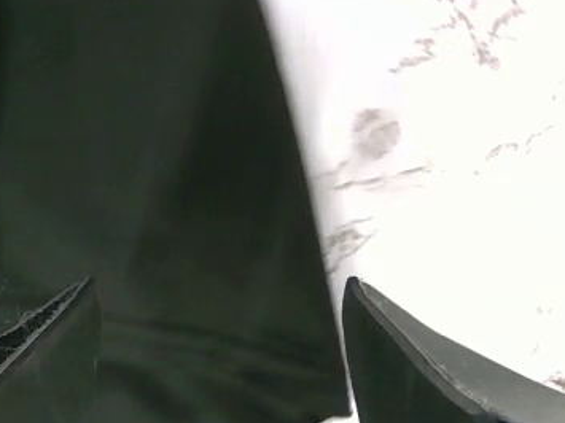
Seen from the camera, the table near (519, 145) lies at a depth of 6.7 inches.
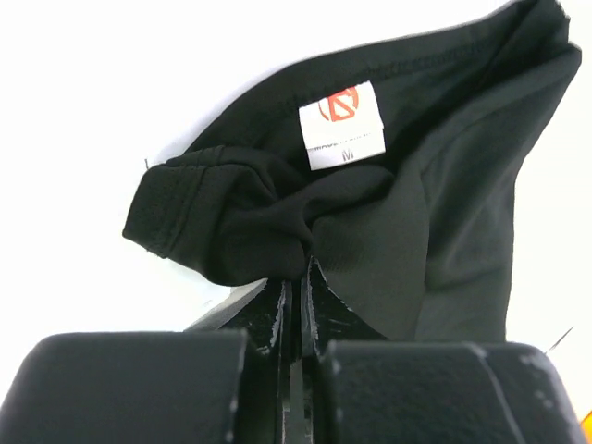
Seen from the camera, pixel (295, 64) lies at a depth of 4.7 inches.
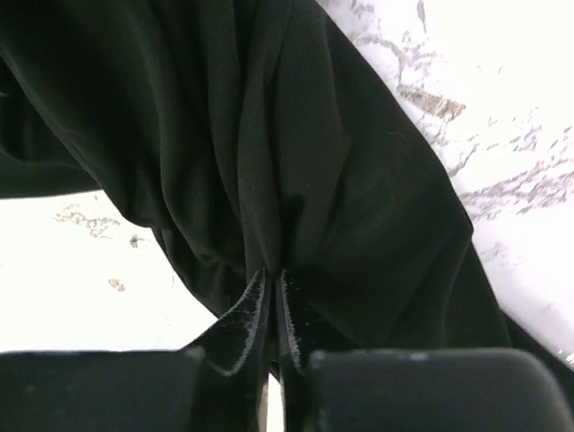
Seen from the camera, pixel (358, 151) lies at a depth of 5.8 inches.
